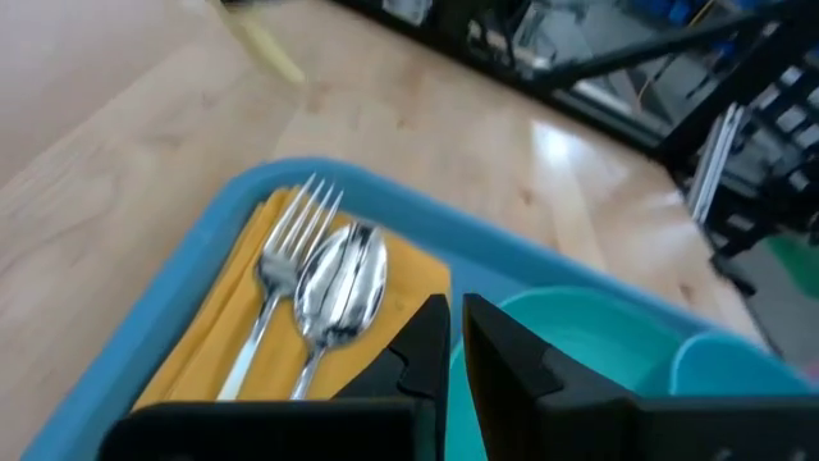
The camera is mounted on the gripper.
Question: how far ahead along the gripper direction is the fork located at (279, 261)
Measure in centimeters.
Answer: 9 cm.

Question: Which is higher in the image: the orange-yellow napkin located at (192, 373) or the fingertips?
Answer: The fingertips.

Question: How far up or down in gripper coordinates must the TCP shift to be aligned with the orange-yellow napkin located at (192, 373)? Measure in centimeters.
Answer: Down 5 cm.

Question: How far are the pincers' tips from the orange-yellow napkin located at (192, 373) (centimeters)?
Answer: 11 cm.

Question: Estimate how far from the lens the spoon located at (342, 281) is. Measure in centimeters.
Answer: 20 cm.

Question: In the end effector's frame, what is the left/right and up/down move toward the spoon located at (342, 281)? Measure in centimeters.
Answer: Left 4 cm, down 3 cm.

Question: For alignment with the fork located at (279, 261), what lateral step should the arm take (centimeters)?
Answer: Left 8 cm.

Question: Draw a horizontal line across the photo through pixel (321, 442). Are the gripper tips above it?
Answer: Yes.

